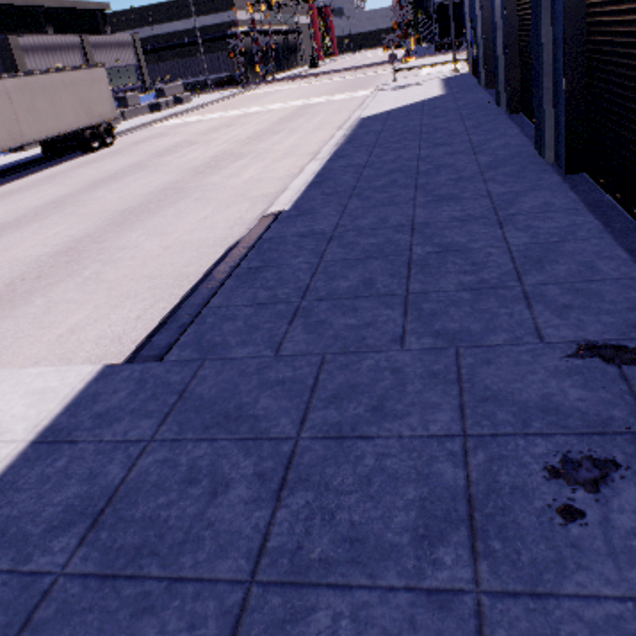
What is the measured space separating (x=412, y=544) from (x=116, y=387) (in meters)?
3.41

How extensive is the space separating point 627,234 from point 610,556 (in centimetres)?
530

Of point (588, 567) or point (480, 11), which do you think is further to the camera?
point (480, 11)

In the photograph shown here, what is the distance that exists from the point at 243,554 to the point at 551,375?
276 centimetres

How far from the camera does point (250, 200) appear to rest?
13.0 metres

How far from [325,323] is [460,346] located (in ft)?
5.01

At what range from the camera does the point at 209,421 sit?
4922mm

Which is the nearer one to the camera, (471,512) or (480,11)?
(471,512)

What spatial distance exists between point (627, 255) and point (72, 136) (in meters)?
26.6

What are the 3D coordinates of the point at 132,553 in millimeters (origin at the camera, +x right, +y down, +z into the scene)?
(-1166, 1454, 3787)

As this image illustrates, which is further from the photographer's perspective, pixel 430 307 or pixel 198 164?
pixel 198 164

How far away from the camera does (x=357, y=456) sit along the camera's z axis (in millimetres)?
4224

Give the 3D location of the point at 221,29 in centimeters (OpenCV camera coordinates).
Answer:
(-1168, -3512, 6564)

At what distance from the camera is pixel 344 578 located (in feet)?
11.0

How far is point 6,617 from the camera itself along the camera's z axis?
3522 mm

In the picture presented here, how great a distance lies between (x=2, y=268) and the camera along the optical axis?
36.7 feet

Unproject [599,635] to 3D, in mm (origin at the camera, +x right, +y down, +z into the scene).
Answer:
(1321, 1465, 2855)

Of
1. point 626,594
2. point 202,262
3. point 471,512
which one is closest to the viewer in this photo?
point 626,594

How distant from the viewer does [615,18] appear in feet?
24.4

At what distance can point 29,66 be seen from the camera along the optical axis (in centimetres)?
3505

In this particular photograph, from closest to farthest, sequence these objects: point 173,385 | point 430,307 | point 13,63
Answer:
point 173,385 < point 430,307 < point 13,63

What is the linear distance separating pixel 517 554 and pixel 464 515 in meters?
0.38

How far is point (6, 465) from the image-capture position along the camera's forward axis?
4839 mm
